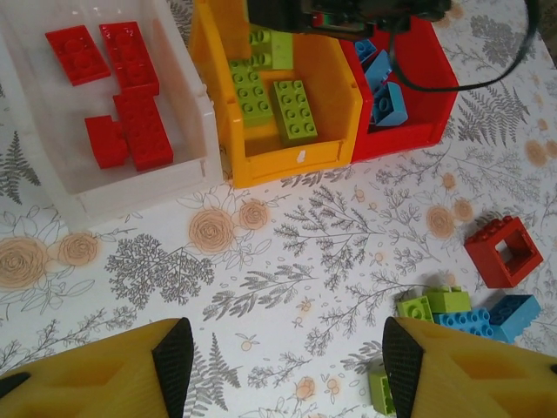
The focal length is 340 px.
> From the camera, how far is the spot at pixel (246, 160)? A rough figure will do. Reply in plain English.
The z-distance from the camera to the spot at pixel (246, 160) is 0.28 meters.
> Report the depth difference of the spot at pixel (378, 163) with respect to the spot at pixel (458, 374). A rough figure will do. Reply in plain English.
The offset in depth of the spot at pixel (378, 163) relative to the spot at pixel (458, 374) is 0.32 meters.
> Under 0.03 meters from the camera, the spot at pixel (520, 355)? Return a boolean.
false
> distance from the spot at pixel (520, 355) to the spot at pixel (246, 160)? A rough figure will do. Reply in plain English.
Between the spot at pixel (520, 355) and the spot at pixel (246, 160), the distance is 0.24 meters.
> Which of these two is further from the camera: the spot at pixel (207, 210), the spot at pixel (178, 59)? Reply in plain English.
Out of the spot at pixel (207, 210) and the spot at pixel (178, 59), the one further from the camera is the spot at pixel (207, 210).
